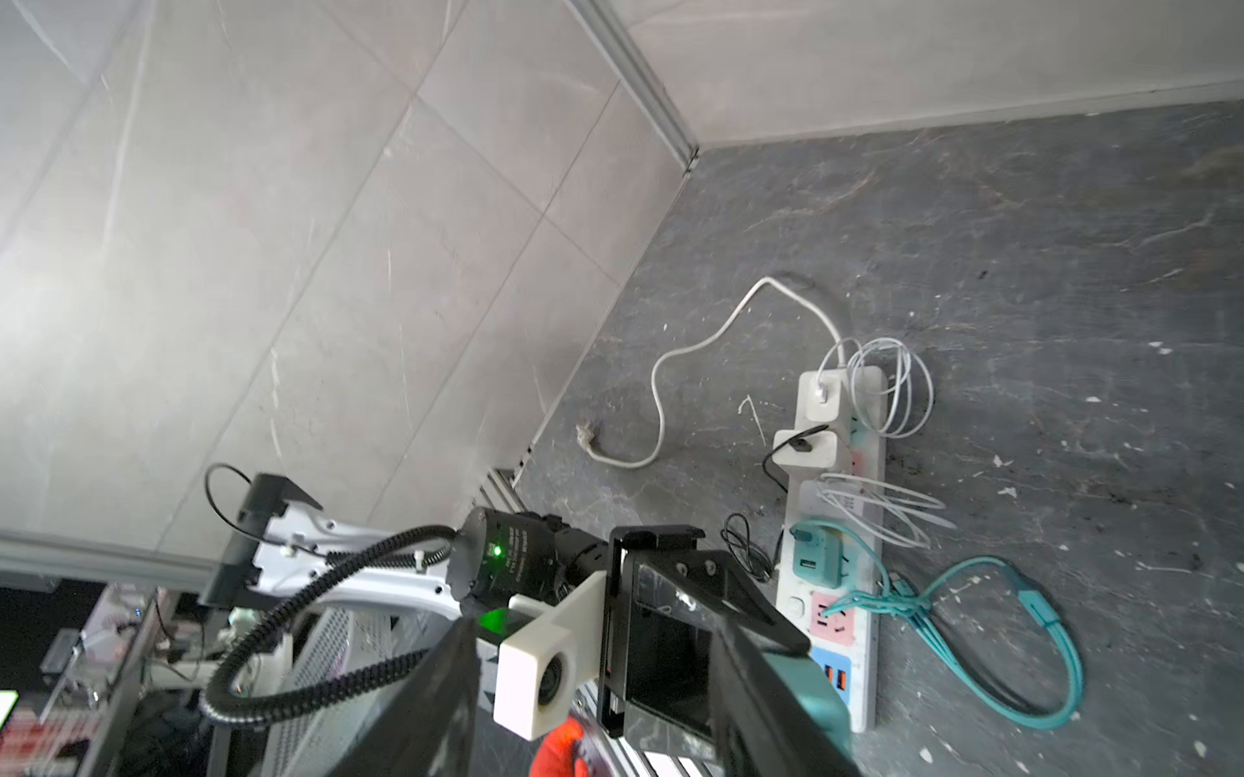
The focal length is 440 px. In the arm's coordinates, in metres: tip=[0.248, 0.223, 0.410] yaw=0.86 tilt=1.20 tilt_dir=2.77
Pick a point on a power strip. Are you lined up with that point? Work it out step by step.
Power strip: at (844, 635)
Where the gripper would land if lowered straight down: (914, 691)
Offset right in the picture ≈ -0.033 m
Offset up in the picture ≈ 0.037 m
Picture right, in the arm's axes = (cos(yaw), sin(yaw)) = (cos(0.86), sin(0.86)) = (0.652, 0.758)
Picture up, in the arm's axes = (-sin(yaw), cos(yaw)) = (-0.758, 0.652)
Move = offset right · picture right + offset up · picture up = -0.033 · (0.652, 0.758) + 0.037 · (-0.758, 0.652) = (-0.050, -0.001) m
Goal = tip + move = (0.248, 0.223) + (-0.050, -0.001) = (0.198, 0.222) m
Length of the move = √((-0.050)² + (-0.001)²) = 0.050 m
Lined up (within 0.02 m)? 0.050 ≥ 0.02, so no
